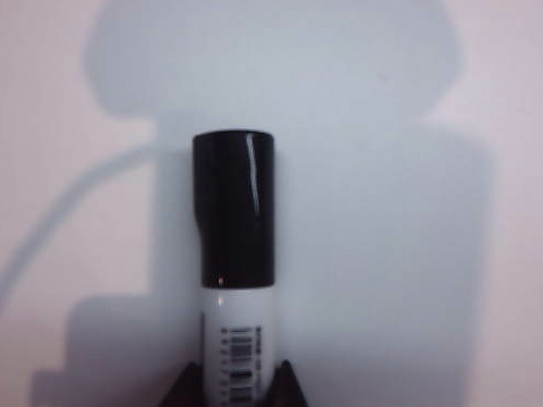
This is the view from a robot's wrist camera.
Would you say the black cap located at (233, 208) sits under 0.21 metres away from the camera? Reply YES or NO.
YES.

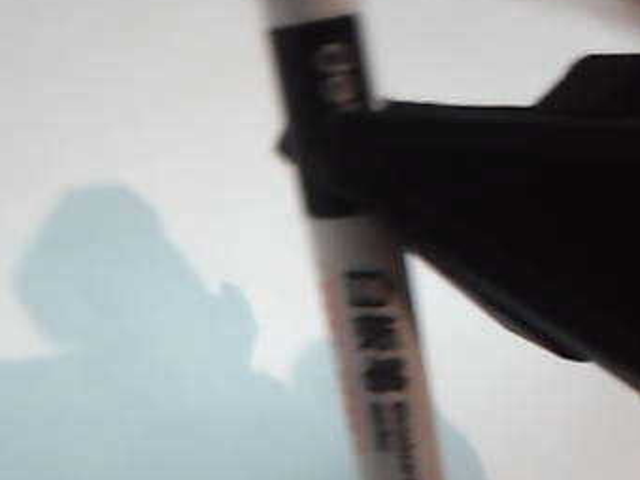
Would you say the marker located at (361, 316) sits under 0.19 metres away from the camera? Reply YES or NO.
YES.

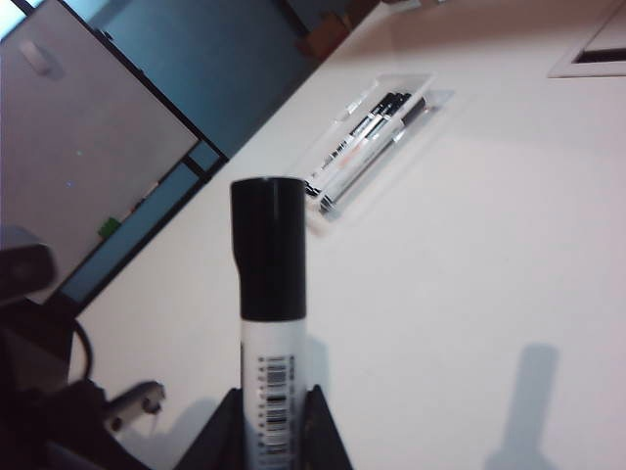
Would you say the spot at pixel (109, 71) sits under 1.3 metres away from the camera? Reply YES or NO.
NO.

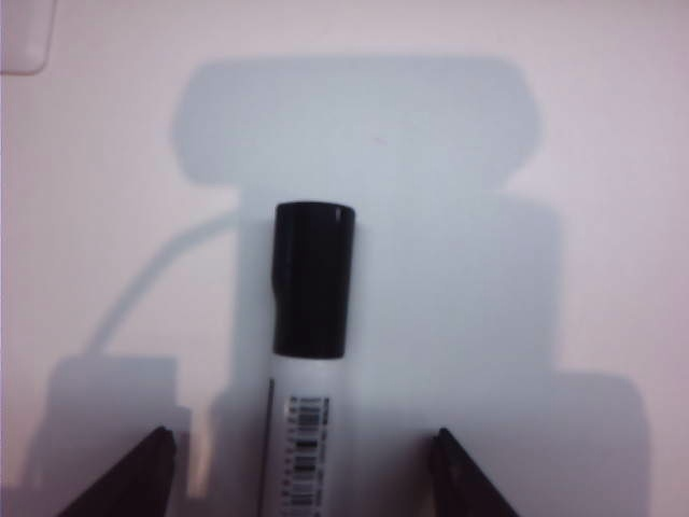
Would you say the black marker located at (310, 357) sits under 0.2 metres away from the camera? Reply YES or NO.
YES.

